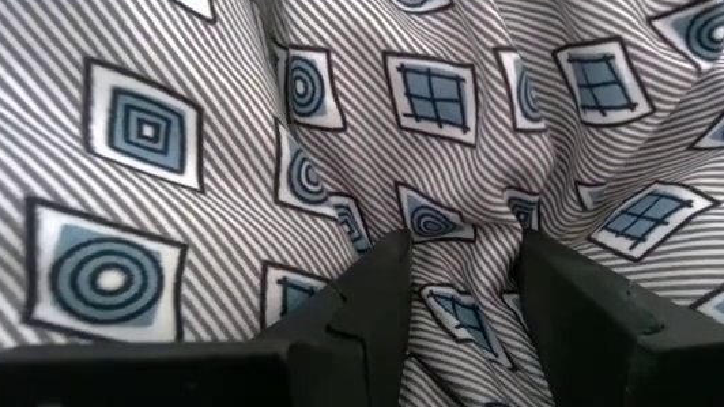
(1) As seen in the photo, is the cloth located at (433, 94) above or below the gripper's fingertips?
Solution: Above
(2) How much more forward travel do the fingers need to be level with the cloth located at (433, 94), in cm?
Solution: Roughly 1.3 centimeters
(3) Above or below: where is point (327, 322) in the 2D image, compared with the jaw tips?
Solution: Below
